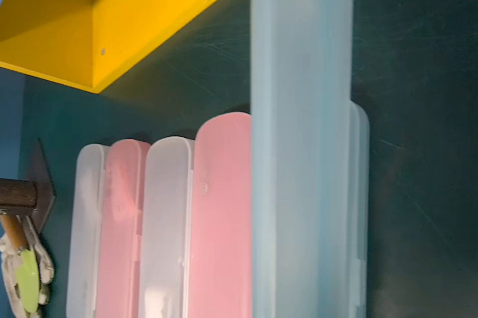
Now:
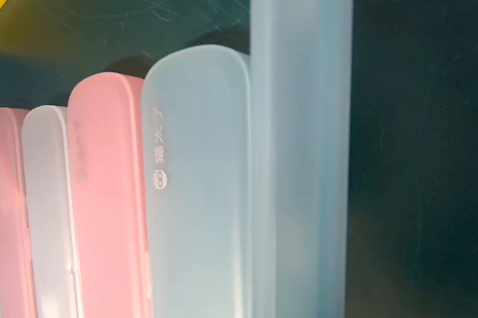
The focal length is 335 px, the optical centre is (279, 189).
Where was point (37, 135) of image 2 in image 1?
[163, 159]
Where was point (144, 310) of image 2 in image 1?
[251, 291]
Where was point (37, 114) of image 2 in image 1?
[164, 143]
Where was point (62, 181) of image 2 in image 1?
[182, 194]
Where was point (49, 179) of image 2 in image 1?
[168, 193]
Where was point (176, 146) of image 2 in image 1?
hidden
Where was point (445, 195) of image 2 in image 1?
out of view
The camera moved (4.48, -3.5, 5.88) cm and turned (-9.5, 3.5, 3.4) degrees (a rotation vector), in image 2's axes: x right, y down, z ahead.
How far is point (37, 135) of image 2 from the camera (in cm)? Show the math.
In image 1: (163, 159)
Lens distortion: small
With the camera's turn undone = (163, 159) rotated by (9.5, -3.5, -3.4) degrees = (133, 108)
Disparity in x = 133 - 37 = 96 px
Pixels from centre = 133 - 279 = -146 px
Depth = (focal length * move right - pixels from centre * move ahead) / disparity = (335 * 4.48 - (-146) * 5.88) / 96 = (1500.8 - (-858.48)) / 96 = 2359.28 / 96 = 24.6 cm
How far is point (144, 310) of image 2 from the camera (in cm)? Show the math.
In image 1: (251, 291)
Lens distortion: small, but non-square pixels can throw off triangulation
Depth by eye: about 19.2 cm
